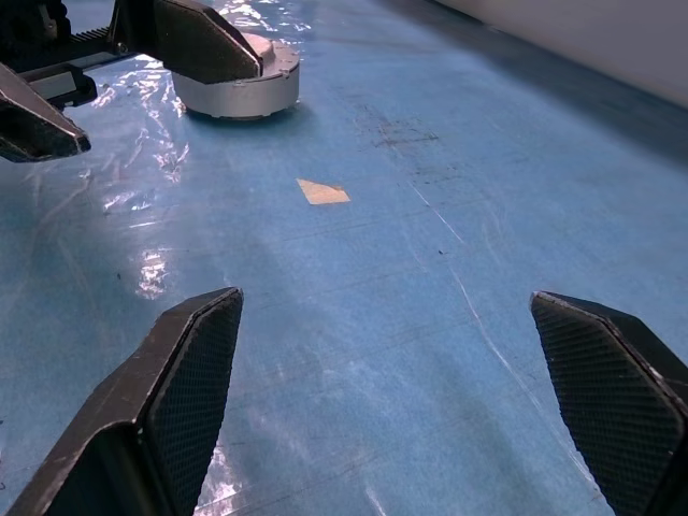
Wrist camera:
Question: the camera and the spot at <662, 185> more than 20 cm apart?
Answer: Yes.

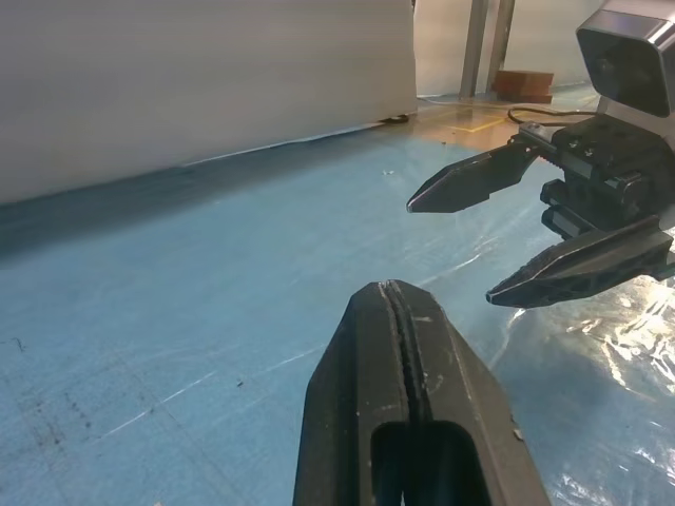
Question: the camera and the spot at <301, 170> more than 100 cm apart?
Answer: No.

